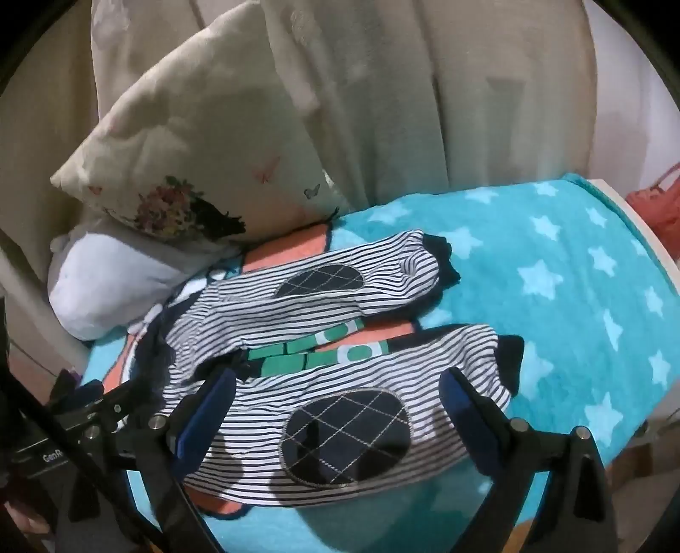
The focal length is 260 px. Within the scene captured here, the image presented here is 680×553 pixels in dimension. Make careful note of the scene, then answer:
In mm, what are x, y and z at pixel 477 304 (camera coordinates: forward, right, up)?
(206, 124, -10)

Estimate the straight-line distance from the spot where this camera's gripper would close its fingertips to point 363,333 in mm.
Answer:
86

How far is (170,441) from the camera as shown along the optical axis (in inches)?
2.42

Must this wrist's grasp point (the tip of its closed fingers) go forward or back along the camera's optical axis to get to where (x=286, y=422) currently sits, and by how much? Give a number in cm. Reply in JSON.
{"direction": "forward", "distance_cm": 4.1}

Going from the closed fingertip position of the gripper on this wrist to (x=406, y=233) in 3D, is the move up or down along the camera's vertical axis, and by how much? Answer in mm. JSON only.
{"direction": "up", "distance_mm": 94}

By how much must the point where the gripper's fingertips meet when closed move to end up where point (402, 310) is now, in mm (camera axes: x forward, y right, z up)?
(75, 52, 22)

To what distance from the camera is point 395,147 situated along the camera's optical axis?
286mm

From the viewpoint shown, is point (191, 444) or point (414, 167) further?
point (414, 167)

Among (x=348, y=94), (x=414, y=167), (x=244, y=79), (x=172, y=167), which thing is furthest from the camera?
(x=414, y=167)

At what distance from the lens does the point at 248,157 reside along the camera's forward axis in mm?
211

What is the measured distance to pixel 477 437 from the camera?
75mm

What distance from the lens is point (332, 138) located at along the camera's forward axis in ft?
0.782

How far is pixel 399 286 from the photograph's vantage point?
0.210 meters

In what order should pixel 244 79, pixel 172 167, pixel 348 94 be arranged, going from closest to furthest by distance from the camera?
pixel 244 79
pixel 172 167
pixel 348 94

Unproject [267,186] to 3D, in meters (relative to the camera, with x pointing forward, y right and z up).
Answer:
(0.255, -0.074, 0.112)

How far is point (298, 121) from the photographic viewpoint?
7.75 inches

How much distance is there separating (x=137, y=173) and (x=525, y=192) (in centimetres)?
42.9

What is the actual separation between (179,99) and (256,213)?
166mm

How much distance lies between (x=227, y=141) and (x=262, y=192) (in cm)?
8.0

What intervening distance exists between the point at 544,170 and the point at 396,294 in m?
0.338

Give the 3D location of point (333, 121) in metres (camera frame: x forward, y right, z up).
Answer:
(0.224, -0.003, 0.174)

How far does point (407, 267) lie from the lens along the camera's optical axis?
0.220 metres

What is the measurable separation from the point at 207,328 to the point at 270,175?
0.552ft

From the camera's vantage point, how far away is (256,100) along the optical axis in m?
0.161

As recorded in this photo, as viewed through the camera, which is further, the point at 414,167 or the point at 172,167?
the point at 414,167

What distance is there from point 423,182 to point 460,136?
8.7 cm

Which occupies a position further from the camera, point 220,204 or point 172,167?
point 220,204
